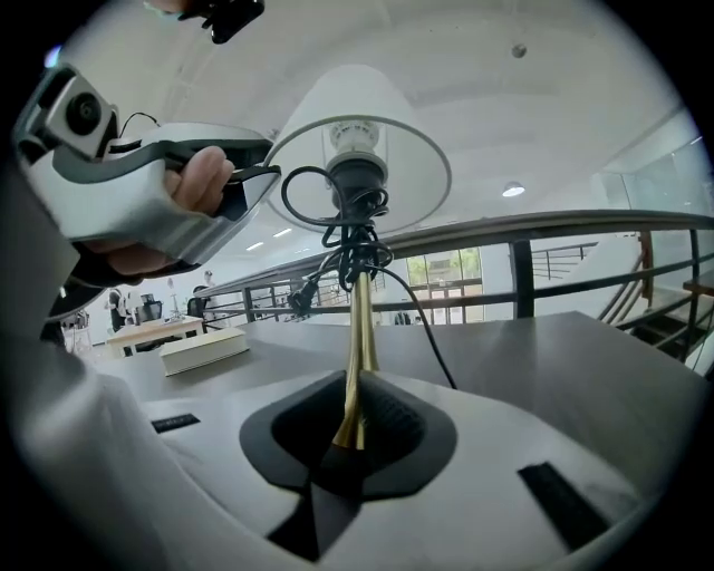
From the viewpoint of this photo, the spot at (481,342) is 26.8 centimetres away.
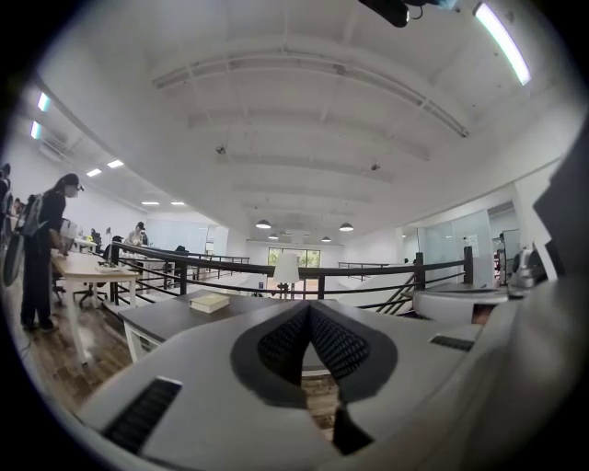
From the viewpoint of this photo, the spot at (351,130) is 217.7 centimetres away.
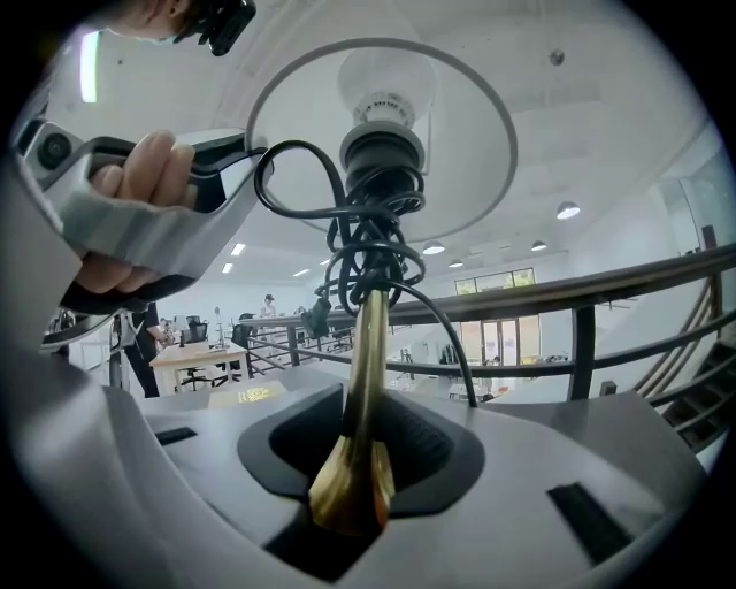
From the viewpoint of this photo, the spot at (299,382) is 60.4 centimetres away.
